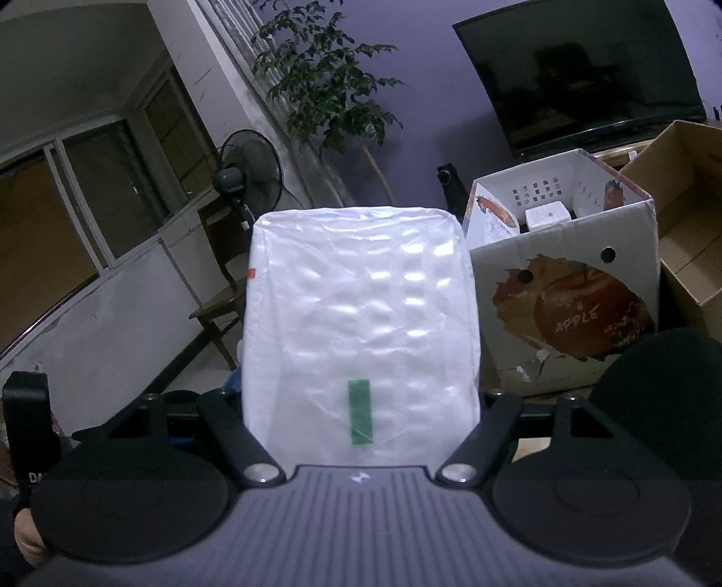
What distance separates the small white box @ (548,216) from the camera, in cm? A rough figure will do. 46 cm or so.
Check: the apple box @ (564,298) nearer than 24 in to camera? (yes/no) Yes
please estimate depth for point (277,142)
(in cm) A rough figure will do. I'd estimate 150 cm.
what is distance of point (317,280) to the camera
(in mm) 98 mm, roughly.
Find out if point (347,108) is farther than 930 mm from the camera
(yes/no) Yes
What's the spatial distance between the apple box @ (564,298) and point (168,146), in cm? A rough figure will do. ~325 cm
